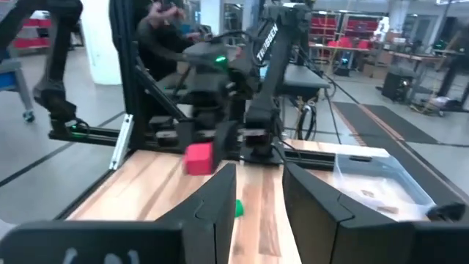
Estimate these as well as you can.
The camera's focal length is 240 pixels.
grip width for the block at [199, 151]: 1.5 inches
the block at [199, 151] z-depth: 12.5 inches
